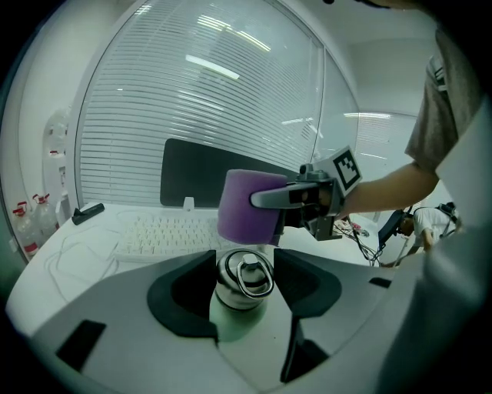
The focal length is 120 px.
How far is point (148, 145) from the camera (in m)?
0.319
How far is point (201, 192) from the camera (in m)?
0.437
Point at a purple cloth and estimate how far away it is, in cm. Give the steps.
Pixel: (243, 223)
Opposite edges: (241, 243), (258, 172)
Size in the image = √((258 − 241)² + (243 − 172)²) = 73 px
Real size ≈ 11.3 cm
Depth = focal length × real size / size in the image = 120 × 11.3 / 73 = 18.6 cm
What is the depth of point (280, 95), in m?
0.499
